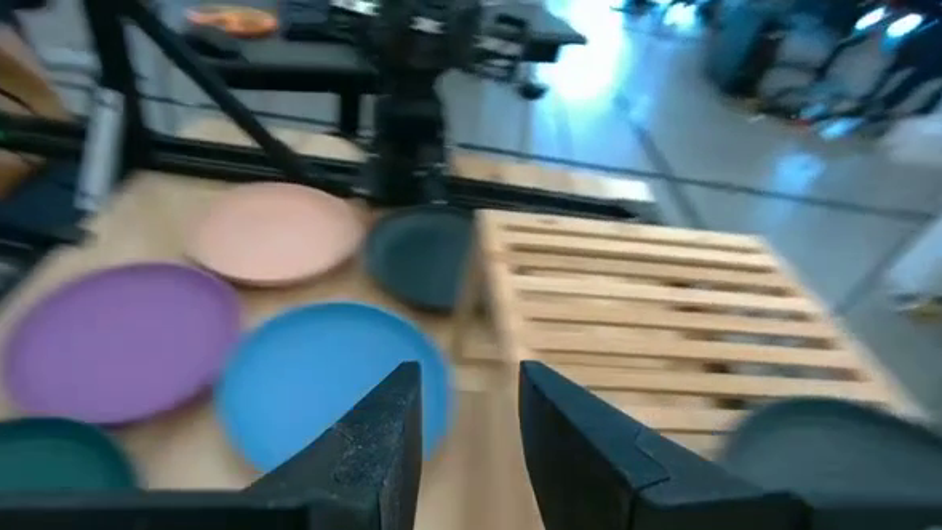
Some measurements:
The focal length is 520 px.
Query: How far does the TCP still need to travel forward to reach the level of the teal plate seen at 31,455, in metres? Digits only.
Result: 0.219
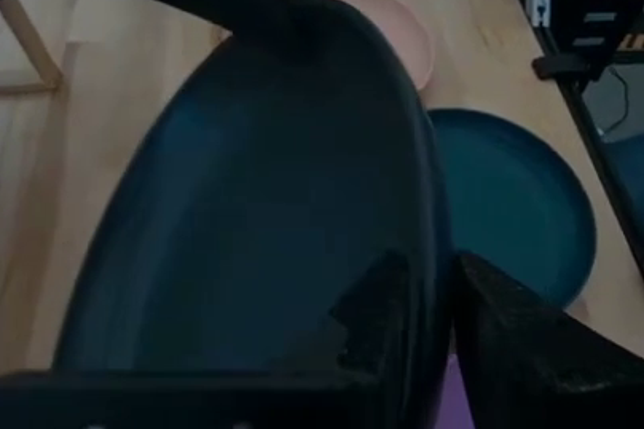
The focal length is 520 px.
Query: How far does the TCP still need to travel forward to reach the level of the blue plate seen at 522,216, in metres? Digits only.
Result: 0.295
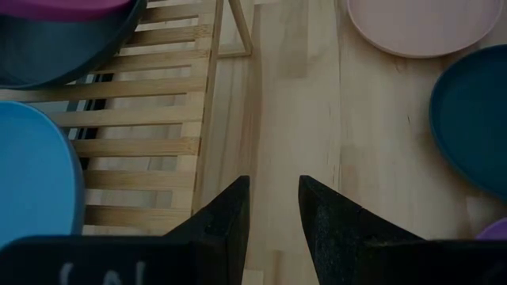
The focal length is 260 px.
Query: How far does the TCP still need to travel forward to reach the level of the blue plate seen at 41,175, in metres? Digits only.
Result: 0.076
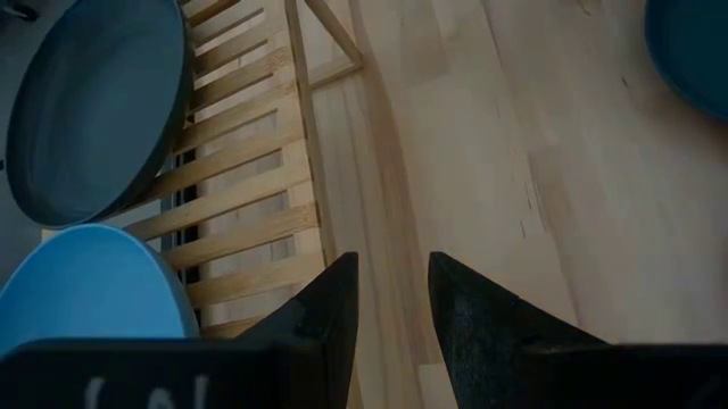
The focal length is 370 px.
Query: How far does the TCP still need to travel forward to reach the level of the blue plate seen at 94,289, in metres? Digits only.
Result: 0.105
